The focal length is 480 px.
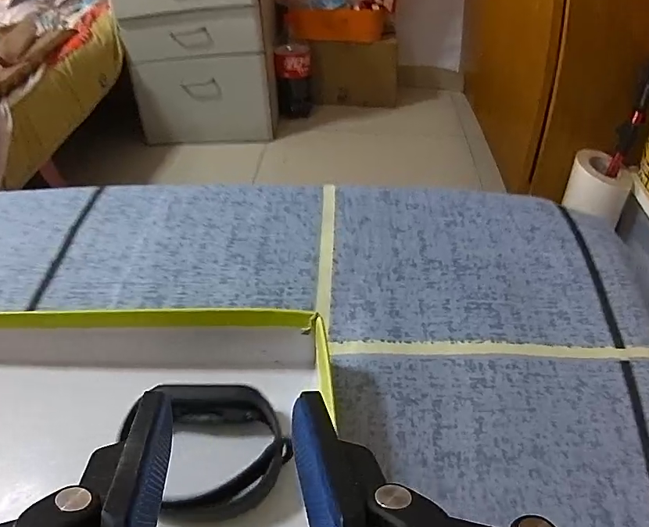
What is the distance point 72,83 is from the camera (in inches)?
37.67

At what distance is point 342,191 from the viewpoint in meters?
0.295

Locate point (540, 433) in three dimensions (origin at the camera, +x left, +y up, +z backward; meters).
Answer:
(-0.095, -0.069, -0.181)

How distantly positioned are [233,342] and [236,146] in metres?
1.209

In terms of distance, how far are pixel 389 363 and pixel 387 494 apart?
129mm

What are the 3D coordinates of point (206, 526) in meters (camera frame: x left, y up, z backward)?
(0.039, -0.095, -0.152)

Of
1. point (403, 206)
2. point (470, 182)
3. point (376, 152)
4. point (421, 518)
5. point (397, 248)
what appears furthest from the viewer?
point (376, 152)

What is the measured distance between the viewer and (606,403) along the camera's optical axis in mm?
190

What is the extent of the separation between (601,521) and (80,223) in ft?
1.070

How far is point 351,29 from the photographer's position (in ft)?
4.350

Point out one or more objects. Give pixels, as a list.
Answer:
- black band [211,398]

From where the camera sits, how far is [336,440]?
0.098m

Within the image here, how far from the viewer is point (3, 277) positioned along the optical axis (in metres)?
0.242

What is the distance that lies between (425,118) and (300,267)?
1.344 metres

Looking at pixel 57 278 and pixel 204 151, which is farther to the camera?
pixel 204 151

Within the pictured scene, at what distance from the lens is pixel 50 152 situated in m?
0.910

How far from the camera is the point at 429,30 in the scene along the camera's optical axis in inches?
59.46

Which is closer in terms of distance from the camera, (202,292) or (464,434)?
(464,434)
